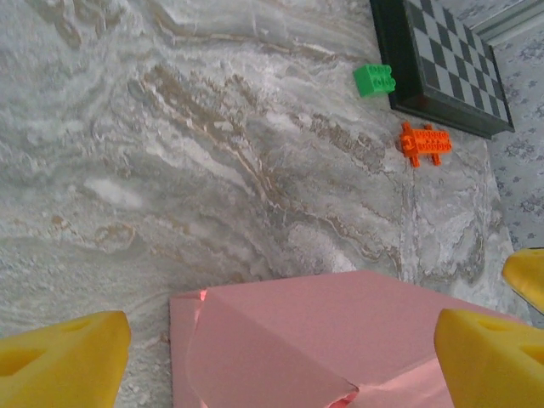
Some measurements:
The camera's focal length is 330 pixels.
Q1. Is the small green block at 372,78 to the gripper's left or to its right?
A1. right

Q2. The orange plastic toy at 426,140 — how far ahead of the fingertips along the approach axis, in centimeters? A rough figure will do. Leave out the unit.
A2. 35

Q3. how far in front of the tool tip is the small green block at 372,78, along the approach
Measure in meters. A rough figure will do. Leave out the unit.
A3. 0.33

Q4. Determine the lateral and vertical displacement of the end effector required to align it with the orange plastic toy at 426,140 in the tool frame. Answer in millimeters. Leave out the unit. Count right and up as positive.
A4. (188, -38)

